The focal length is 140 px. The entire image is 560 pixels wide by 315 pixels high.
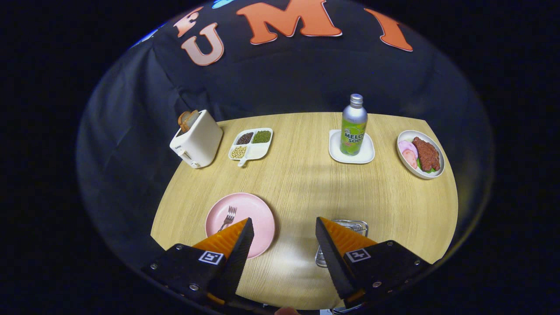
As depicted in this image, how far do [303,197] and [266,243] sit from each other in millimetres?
155

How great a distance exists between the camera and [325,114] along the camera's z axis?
0.53m

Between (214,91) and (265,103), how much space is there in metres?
0.34

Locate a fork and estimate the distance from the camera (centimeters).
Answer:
(228, 217), 34.2 centimeters

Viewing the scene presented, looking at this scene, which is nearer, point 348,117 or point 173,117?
point 348,117

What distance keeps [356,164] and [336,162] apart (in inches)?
2.28

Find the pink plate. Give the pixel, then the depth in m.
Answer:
[252,210], 0.342 m

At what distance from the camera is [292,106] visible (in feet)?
2.16

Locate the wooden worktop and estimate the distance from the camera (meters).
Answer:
[306,183], 0.359 meters

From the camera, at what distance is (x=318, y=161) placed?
39.4 centimetres

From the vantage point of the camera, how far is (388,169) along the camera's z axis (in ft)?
1.02

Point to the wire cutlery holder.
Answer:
(352, 225)

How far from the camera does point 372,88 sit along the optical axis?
16.88 inches

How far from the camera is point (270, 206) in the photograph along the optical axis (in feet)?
1.13

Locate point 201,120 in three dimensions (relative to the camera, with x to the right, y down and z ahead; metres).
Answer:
(-0.310, -0.184, 0.449)

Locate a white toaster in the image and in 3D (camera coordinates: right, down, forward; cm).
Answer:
(197, 139), at (-30.3, -9.5, 42.9)

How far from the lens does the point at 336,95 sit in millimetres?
526

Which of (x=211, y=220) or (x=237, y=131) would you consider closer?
(x=211, y=220)

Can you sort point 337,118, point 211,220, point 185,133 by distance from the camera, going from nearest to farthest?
point 211,220, point 185,133, point 337,118

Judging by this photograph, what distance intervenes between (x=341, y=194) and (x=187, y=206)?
1.637 feet

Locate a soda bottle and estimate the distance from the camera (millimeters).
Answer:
(353, 125), 275 millimeters

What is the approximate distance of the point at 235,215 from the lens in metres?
0.34

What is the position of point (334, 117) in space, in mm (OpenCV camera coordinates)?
(194, -200, 500)
